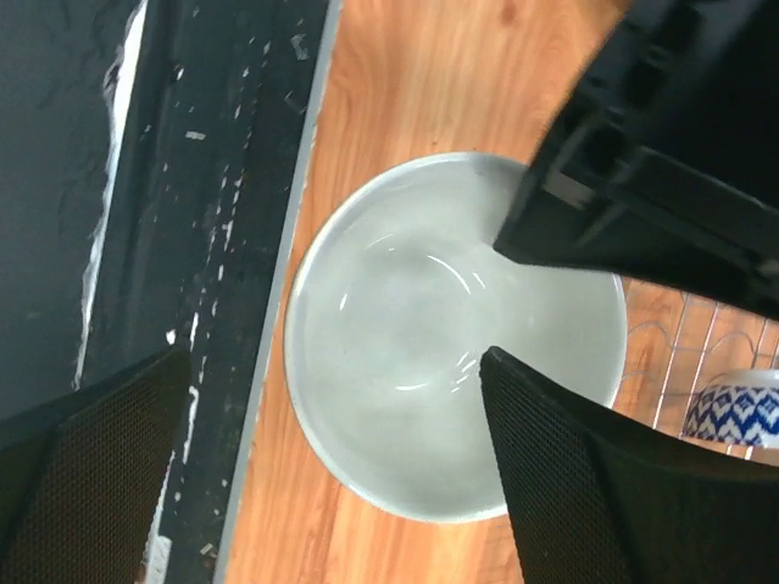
Tell me how much farther the gripper must advance to line up with the blue zigzag bowl at (760, 407). Use inches. Return JSON.
Answer: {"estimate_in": 4.0}
Tell me how much farther the gripper must advance to line up with the white bowl at (407, 298). Use inches. Return JSON.
Answer: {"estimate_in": 1.9}
Does aligning the hand with the white bowl at (407, 298) involve moving right? Return JSON.
Answer: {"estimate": true}
The blue zigzag bowl at (760, 407): left or right of the hand? Return JSON.
Answer: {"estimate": "right"}
